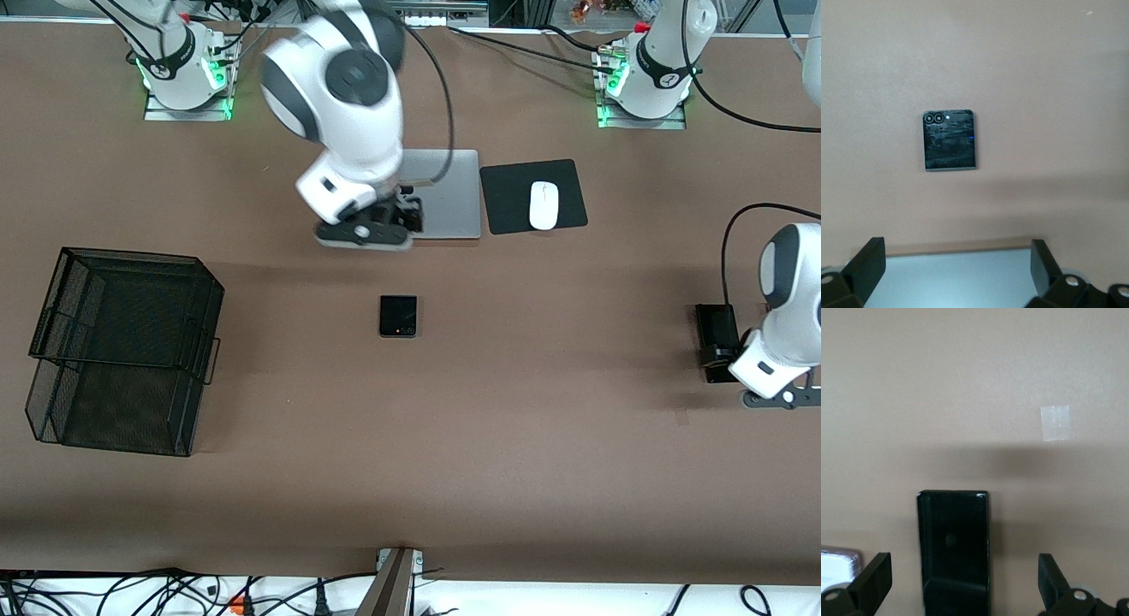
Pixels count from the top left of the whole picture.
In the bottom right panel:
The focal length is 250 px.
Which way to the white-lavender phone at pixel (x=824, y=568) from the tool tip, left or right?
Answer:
left
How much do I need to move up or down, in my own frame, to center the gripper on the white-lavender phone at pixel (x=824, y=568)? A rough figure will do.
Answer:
down by 6 cm
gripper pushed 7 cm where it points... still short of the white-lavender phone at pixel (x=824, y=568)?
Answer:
yes
